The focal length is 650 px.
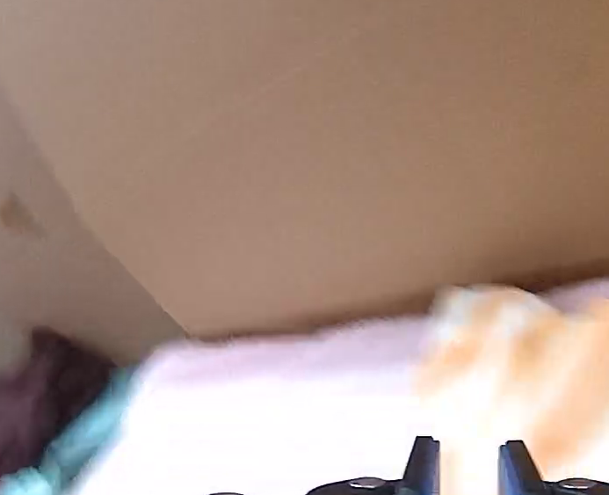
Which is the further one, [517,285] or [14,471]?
[14,471]

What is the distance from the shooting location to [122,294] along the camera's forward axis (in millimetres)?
647

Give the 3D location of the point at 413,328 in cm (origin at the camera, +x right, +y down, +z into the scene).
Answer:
(6.3, 4.7, 37.7)

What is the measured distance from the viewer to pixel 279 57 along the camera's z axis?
0.336m

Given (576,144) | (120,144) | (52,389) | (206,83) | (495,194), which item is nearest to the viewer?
(576,144)

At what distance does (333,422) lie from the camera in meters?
0.317

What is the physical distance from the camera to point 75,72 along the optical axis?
1.455 feet

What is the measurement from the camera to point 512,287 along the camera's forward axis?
0.361 metres

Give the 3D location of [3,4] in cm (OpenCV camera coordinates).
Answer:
(-24.2, -18.4, 44.5)

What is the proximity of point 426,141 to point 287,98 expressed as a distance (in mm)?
81

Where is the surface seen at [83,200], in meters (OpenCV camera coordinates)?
(-0.191, -0.042, 0.539)

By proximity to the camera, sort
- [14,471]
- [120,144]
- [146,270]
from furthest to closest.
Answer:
[14,471]
[146,270]
[120,144]

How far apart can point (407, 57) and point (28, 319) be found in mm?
726

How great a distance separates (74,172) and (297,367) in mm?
256

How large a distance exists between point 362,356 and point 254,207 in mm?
122

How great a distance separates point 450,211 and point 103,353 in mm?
557

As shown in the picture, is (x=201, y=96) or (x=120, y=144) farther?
(x=120, y=144)

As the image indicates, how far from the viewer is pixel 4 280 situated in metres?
0.813

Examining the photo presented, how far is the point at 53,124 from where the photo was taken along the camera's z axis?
19.56 inches

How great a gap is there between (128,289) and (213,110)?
29.7 centimetres

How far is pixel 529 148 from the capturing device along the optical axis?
294 mm

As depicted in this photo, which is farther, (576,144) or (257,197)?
(257,197)

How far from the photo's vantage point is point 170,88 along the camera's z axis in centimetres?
39.7
